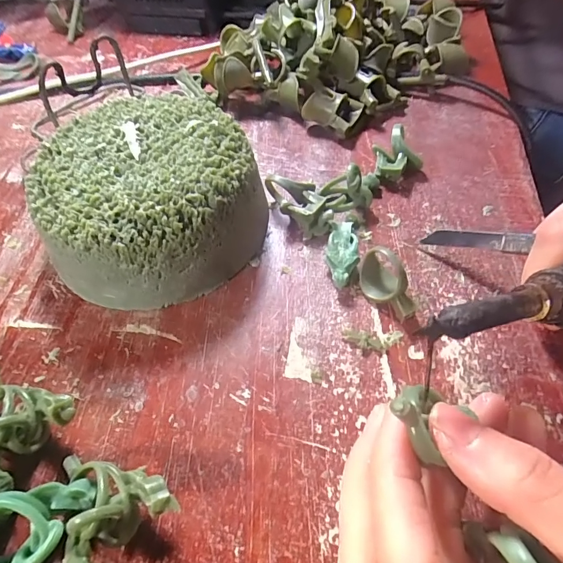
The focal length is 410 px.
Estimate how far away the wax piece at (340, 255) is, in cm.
19.8
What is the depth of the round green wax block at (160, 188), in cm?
19.8
